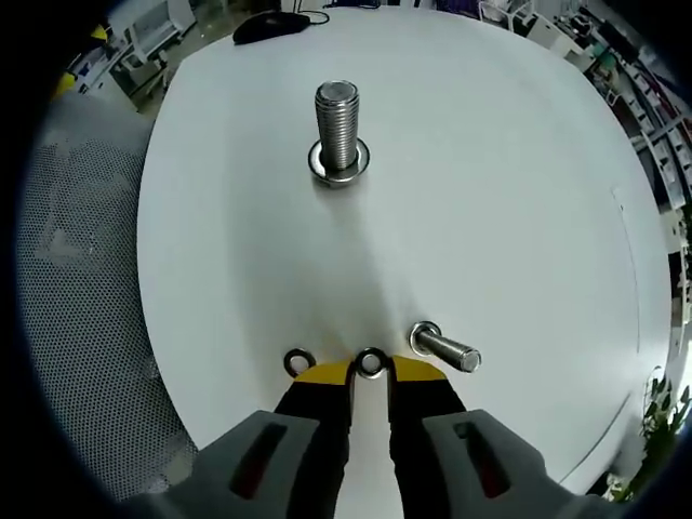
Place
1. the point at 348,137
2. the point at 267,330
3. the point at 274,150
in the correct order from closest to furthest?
the point at 348,137 < the point at 267,330 < the point at 274,150

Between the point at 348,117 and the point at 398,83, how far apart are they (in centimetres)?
13.0

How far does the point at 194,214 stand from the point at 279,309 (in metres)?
0.097

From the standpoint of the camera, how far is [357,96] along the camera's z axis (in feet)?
0.257

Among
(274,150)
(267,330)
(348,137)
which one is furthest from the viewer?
(274,150)

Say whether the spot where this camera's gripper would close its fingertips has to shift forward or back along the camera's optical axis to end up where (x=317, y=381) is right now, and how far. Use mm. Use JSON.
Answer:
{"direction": "back", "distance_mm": 45}

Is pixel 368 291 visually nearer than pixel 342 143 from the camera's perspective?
No

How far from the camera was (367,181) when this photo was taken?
142mm

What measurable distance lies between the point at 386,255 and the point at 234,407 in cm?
14.4

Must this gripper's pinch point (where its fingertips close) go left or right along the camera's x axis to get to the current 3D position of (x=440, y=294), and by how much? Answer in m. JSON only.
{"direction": "right", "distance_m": 0.038}

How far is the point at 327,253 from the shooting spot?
133mm

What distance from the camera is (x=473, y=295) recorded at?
5.19 inches

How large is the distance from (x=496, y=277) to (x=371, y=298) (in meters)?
0.087

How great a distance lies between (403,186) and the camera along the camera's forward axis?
14.2 cm

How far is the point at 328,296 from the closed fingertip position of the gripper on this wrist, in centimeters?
4.5

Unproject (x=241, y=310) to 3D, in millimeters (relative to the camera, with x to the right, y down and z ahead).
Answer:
(-72, 32, 125)

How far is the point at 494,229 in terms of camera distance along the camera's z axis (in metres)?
0.140

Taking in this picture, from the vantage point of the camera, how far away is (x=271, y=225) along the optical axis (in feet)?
0.441

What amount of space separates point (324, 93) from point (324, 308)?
0.361ft

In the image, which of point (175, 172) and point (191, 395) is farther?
point (175, 172)

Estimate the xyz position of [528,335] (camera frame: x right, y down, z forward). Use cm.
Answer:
(12.5, 5.6, 12.8)

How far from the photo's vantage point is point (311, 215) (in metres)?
0.136

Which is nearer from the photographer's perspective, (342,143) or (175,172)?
(342,143)

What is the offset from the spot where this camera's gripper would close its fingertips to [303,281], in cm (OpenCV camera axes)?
(-4.4, -4.2, 0.2)

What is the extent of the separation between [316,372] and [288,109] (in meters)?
0.187

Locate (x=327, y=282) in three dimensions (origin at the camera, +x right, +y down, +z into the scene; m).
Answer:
(-0.018, 0.013, 0.130)

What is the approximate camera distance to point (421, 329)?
12.2 centimetres
